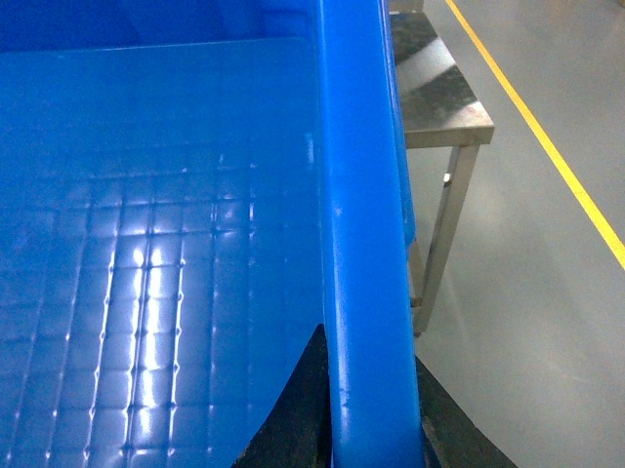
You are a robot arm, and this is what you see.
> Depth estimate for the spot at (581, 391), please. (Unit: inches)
The camera is 45.0 inches from the spot at (581, 391).
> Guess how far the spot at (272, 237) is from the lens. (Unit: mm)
Its depth is about 240 millimeters.
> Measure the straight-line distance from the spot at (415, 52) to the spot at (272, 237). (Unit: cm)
87.5 centimeters or so.
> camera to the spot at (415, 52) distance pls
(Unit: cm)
Estimated at 93.9 centimeters.
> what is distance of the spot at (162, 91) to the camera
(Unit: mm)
Roughly 278 millimeters from the viewpoint.
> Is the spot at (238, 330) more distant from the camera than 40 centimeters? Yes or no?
No
